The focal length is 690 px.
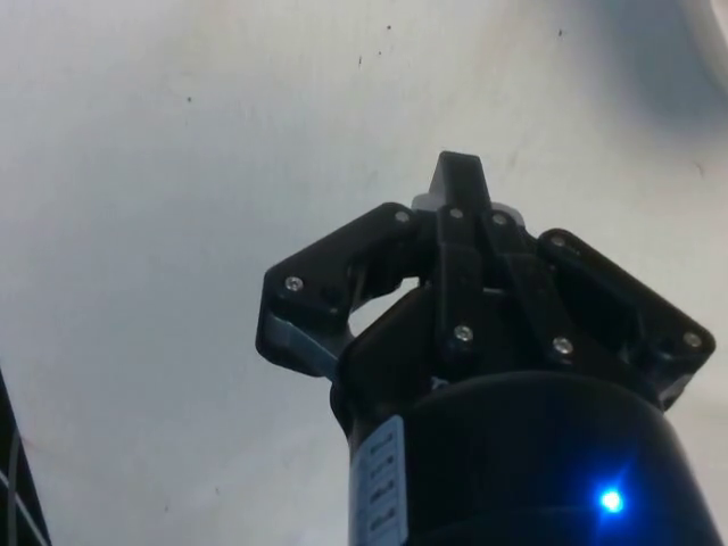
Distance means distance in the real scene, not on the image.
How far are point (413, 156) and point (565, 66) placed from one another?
0.374 feet

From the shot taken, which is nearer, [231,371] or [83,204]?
[83,204]

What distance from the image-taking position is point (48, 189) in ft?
1.664

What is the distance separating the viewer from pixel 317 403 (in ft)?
1.989

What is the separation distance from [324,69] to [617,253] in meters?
0.255

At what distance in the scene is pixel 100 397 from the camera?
611 mm

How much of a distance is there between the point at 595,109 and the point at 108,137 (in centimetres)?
33.4

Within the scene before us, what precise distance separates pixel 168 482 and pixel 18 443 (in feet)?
0.460

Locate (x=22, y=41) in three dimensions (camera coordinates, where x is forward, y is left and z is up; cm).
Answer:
(45.3, 22.4, 15.9)

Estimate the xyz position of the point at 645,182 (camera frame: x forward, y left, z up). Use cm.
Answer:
(49.3, -19.7, 7.3)

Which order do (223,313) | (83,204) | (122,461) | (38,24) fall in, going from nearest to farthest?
(38,24) → (83,204) → (223,313) → (122,461)

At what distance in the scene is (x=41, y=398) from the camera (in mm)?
613

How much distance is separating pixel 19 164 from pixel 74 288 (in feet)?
0.344

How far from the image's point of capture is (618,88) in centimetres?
45.8

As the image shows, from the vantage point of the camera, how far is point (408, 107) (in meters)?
0.467

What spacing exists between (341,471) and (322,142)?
319mm

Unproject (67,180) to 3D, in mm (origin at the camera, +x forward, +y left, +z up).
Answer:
(503, 215, 76)

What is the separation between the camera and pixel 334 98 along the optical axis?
46.6 centimetres

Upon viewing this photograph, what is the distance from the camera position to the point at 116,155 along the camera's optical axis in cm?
49.2

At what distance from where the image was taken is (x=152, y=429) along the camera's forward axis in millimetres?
628

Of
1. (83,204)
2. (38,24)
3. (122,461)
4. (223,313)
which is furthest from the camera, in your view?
(122,461)

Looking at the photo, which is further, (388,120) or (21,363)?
(21,363)

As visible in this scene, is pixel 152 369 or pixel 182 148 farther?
pixel 152 369
